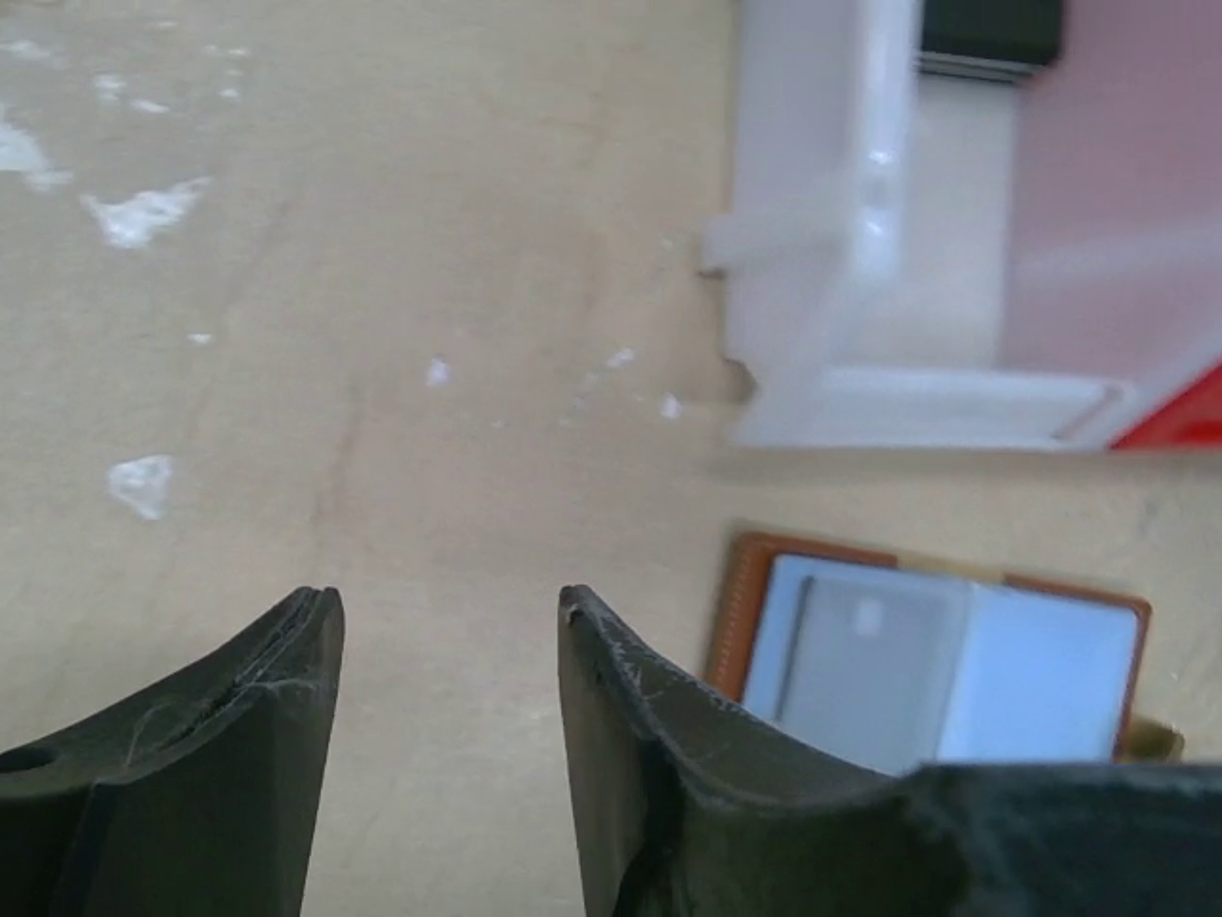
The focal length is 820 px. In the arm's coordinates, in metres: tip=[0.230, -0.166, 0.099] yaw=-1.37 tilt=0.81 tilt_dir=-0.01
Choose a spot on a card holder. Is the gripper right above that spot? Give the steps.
Card holder: at (932, 660)
Going straight down, the gripper lands at: (396, 540)
Error right in the image ≈ 0.175 m
Error up in the image ≈ -0.044 m
Image right, in the arm's axes = (cos(yaw), sin(yaw)) = (cos(-1.37), sin(-1.37)) = (0.199, -0.980)
Image up, in the arm's axes = (-sin(yaw), cos(yaw)) = (0.980, 0.199)
Move = error right · image right + error up · image up = 0.175 · (0.199, -0.980) + (-0.044) · (0.980, 0.199) = (-0.008, -0.180) m
Goal = tip + move = (0.230, -0.166) + (-0.008, -0.180) = (0.222, -0.346) m
Distance to move = √((-0.008)² + (-0.180)²) = 0.180 m
Lined up (within 0.02 m)? 0.180 ≥ 0.02, so no
